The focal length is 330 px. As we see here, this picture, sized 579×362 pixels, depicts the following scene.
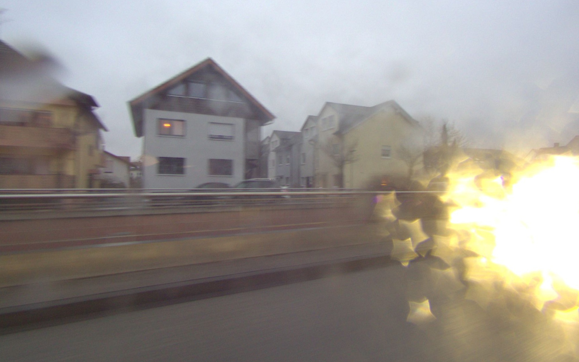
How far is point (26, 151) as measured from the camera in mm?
20387

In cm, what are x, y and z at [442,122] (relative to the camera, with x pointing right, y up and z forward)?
(1821, 673, 3955)

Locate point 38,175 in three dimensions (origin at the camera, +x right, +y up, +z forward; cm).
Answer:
(-1515, 33, 1949)

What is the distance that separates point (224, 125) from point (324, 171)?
1189 centimetres

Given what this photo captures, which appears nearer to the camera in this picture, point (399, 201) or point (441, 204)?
point (399, 201)

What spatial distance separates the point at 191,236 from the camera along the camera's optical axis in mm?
13300

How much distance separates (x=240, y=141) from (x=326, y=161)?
1039cm

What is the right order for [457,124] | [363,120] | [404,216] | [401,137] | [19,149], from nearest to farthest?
[404,216]
[19,149]
[363,120]
[401,137]
[457,124]

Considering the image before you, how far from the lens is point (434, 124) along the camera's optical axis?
4019 centimetres

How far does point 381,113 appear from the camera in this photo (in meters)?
32.5

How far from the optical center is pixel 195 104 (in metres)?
24.7

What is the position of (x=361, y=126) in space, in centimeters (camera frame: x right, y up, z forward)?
(683, 498, 3139)

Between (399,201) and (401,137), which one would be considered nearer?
(399,201)

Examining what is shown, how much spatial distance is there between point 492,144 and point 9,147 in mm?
36497

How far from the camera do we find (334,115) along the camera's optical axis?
3167 centimetres

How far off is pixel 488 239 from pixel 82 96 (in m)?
29.5

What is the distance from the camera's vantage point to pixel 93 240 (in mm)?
11433

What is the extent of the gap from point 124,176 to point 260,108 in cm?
3551

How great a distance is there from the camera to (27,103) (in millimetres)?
20356

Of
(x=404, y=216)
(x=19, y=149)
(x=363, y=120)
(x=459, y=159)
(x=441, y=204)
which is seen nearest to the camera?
(x=404, y=216)

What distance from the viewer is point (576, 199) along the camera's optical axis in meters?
6.16

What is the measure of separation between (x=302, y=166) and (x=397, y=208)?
32950mm

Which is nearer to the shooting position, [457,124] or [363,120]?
[363,120]
